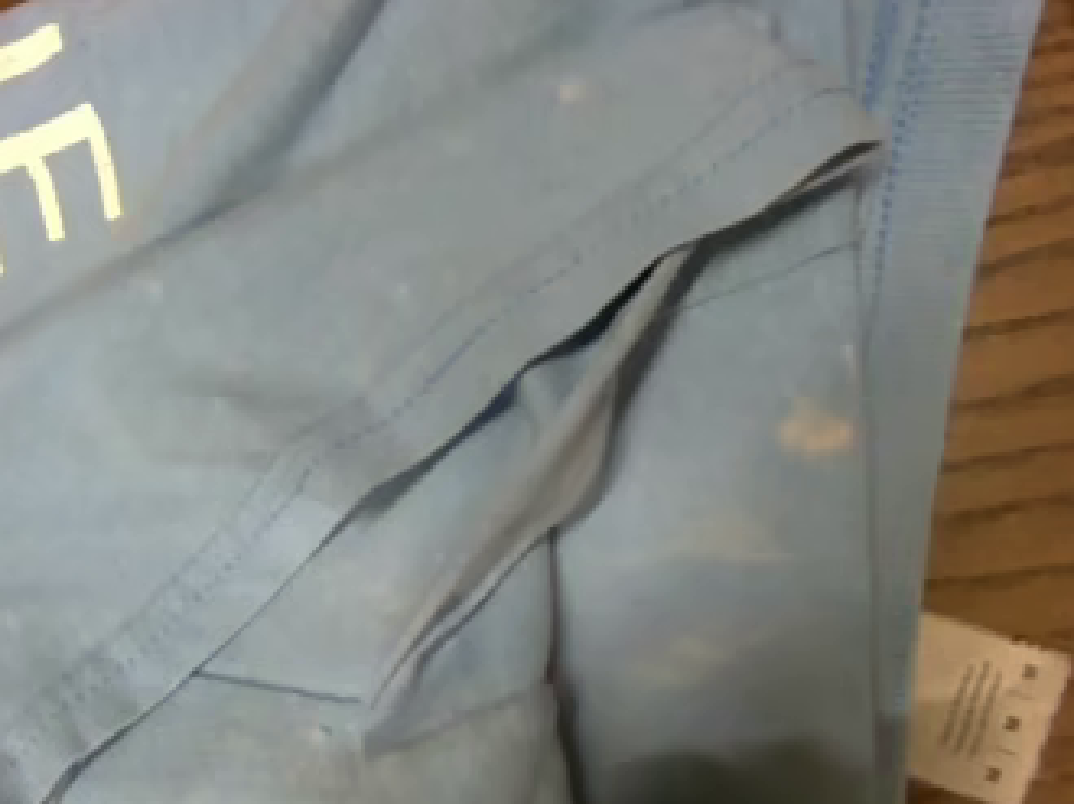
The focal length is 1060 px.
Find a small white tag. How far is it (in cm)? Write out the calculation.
Pixel: (994, 681)
Endpoints: (952, 789), (999, 636)
Span in the image = √((999 − 952)² + (789 − 636)²) = 160 px
Real span ≈ 2.6 cm
Depth = focal length × real span / span in the image = 1060 × 2.6 / 160 = 17.2 cm
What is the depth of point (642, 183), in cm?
15.6
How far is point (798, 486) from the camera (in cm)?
16.9
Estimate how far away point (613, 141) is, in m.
0.16
